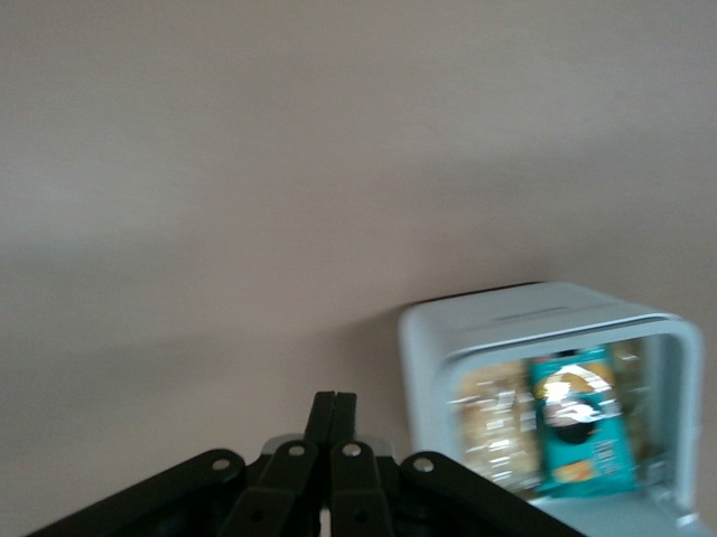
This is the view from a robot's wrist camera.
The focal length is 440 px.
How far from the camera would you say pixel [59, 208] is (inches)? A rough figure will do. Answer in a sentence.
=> It's roughly 12 inches from the lens.
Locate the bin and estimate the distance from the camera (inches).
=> [439, 347], 9 inches
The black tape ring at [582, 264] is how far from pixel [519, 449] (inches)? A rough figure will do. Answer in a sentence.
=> I can't tell, because I don't see any black tape ring.
